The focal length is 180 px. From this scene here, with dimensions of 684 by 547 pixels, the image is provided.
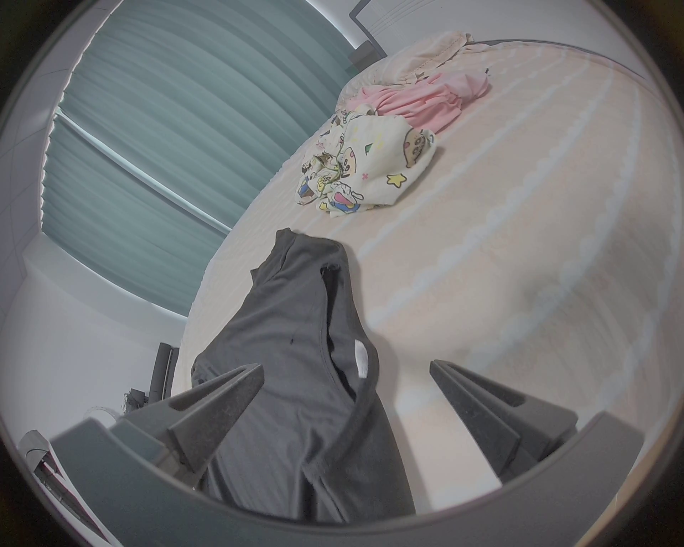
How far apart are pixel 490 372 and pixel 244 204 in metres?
1.762

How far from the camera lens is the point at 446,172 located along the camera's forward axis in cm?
18.1

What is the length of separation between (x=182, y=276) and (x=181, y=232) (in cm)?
57.8

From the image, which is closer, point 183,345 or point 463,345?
point 463,345

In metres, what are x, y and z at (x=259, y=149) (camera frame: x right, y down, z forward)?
(-0.624, -0.955, 1.174)

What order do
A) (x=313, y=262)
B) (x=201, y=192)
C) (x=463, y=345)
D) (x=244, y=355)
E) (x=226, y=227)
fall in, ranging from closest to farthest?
(x=463, y=345) < (x=313, y=262) < (x=244, y=355) < (x=201, y=192) < (x=226, y=227)

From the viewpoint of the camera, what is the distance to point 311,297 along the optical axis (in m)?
0.231

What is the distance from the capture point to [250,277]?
1.444 feet

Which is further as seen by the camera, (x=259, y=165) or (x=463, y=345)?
(x=259, y=165)

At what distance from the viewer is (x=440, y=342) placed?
4.74 inches

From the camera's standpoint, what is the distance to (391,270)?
178 millimetres

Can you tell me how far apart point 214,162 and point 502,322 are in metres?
1.741

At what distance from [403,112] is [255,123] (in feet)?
4.555

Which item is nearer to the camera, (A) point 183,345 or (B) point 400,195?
(B) point 400,195

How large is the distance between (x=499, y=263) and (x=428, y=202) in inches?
4.00

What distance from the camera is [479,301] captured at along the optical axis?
11.3 centimetres

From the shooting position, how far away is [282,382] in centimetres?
19.9

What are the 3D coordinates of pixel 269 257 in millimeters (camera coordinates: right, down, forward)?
(-148, -35, 366)

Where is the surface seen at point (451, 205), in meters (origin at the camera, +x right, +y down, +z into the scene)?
(0.110, -0.068, 0.161)

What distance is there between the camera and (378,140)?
17.1 centimetres

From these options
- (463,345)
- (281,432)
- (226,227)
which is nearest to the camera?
(463,345)

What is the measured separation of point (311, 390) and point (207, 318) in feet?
2.162

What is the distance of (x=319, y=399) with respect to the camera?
0.157m
